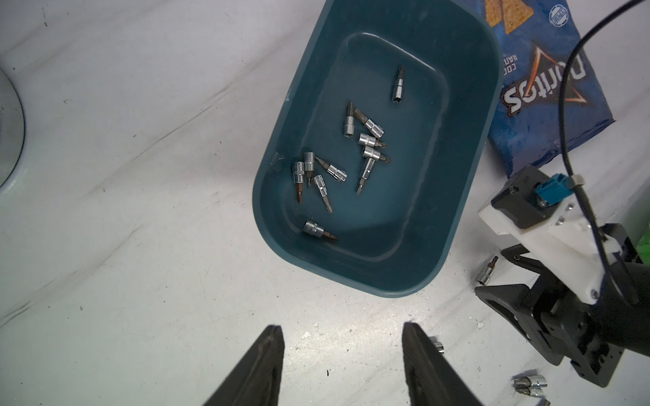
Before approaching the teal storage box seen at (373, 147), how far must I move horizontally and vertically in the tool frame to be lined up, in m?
You'd move 0.045 meters to the right and 0.027 meters up.
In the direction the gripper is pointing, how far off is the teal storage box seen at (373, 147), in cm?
Around 18.2 centimeters to go.
